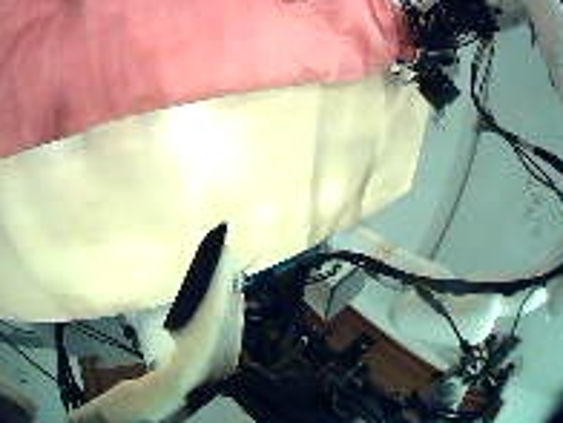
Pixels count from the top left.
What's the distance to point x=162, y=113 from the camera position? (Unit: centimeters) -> roughly 17.6 centimeters
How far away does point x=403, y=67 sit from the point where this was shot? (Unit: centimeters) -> roughly 33.0 centimeters
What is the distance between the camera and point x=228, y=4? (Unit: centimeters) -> roughly 13.4 centimeters
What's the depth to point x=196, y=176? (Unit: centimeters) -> roughly 23.6 centimeters
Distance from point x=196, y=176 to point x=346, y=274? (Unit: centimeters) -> roughly 126.4 centimeters
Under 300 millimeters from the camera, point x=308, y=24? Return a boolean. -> true
